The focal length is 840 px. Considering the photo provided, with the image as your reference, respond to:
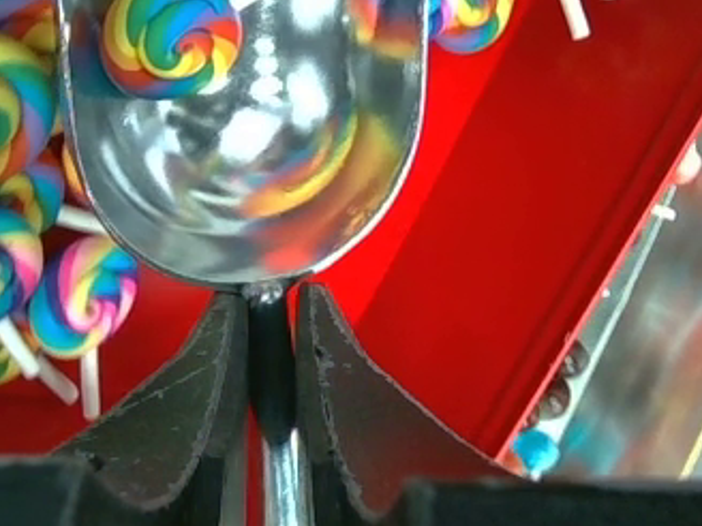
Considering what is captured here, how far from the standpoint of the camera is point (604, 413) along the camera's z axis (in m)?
0.329

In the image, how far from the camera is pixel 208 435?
0.083 metres

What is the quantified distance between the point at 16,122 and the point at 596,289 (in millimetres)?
121

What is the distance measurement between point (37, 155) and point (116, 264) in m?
0.031

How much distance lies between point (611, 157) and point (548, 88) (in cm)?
2.7

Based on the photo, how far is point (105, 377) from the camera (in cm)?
19.8

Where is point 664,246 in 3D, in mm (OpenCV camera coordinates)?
(117, -7, 320)

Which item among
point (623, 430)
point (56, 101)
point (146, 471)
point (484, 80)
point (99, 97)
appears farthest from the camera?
point (623, 430)

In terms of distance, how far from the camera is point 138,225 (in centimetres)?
12.0

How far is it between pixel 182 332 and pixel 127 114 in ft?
0.311

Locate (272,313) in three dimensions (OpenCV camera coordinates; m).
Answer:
(-0.012, 0.007, 0.125)

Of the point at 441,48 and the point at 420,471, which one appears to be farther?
the point at 441,48

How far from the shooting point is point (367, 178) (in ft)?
0.431

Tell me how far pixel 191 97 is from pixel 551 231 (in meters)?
0.107

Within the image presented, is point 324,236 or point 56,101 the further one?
point 56,101

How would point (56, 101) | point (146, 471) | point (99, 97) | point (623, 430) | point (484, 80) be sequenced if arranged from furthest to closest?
point (623, 430), point (484, 80), point (56, 101), point (99, 97), point (146, 471)

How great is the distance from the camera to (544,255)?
0.201 meters

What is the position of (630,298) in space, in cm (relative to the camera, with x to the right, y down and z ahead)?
(10.6, 1.3, 32.8)

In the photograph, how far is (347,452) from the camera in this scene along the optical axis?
7.9 centimetres

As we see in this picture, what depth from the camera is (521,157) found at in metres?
0.210

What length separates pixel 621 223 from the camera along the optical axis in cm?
17.8

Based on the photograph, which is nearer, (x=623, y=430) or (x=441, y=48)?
(x=441, y=48)

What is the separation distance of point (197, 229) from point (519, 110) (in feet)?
0.376
